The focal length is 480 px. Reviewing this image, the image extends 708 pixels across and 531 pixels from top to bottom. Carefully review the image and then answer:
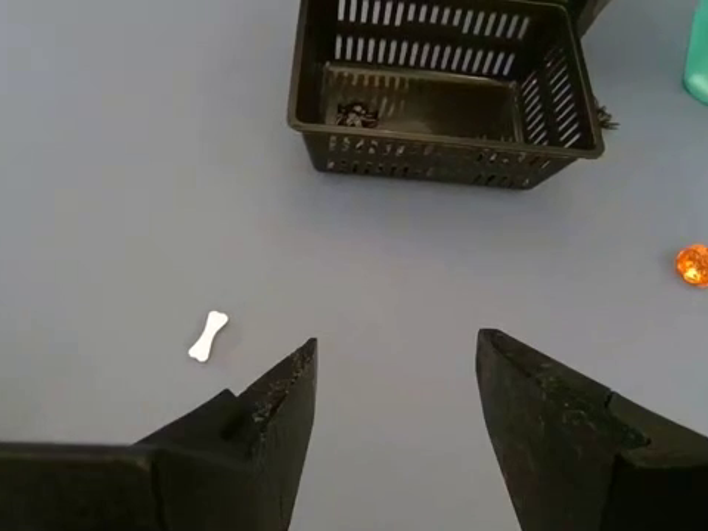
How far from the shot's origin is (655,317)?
26.2 centimetres

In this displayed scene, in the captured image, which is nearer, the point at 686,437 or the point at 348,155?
the point at 686,437

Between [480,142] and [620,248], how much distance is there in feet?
0.371

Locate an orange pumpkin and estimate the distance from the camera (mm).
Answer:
(699,266), 269 mm

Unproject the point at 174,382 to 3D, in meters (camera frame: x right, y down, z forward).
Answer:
(-0.084, 0.055, 0.220)

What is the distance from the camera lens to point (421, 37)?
0.294m

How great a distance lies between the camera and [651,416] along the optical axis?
0.067 metres

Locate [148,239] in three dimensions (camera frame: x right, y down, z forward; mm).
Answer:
(-109, -14, 248)

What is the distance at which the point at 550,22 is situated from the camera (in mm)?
284

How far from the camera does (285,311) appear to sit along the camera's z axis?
239 mm

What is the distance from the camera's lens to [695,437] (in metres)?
0.062

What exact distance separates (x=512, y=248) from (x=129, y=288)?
0.206m

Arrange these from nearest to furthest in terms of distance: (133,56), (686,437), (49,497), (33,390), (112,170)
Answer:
1. (49,497)
2. (686,437)
3. (33,390)
4. (112,170)
5. (133,56)

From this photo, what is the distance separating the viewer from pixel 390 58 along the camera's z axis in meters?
0.305

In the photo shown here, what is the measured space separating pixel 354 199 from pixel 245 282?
3.05 inches

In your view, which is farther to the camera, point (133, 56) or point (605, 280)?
point (133, 56)

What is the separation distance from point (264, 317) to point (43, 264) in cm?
11.6

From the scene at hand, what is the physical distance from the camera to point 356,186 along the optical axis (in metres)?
0.275
